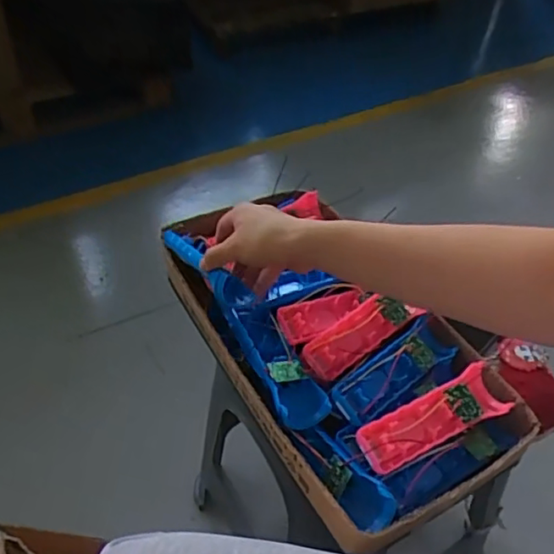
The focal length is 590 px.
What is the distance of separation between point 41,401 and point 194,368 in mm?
369

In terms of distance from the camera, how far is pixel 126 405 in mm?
1380

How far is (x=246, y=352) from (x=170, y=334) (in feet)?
2.59

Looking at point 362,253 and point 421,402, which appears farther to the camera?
point 421,402

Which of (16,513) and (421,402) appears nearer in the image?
(421,402)

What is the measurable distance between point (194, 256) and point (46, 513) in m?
0.98

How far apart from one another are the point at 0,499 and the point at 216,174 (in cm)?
119.5

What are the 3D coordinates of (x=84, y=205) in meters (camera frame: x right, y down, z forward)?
(-0.622, -0.231, 1.901)

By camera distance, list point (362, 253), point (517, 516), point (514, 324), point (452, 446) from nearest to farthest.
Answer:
1. point (514, 324)
2. point (362, 253)
3. point (452, 446)
4. point (517, 516)

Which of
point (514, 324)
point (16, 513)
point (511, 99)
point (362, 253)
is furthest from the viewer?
point (511, 99)

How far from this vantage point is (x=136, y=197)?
1.92 meters

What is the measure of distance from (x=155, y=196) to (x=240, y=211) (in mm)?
1410

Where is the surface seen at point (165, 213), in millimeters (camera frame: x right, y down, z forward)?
(-362, -208, 1916)

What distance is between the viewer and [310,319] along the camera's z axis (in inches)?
24.21

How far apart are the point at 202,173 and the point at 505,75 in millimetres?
1269

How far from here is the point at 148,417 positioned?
54.28 inches

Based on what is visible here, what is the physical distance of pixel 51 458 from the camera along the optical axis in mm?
1353

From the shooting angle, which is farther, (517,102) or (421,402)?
(517,102)

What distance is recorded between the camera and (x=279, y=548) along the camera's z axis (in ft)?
1.49

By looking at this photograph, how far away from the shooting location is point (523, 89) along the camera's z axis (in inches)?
90.09

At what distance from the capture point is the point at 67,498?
4.413 ft

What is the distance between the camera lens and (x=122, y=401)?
54.36 inches

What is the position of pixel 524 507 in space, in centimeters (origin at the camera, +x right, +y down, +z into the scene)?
(44.6, 41.5, 106.0)
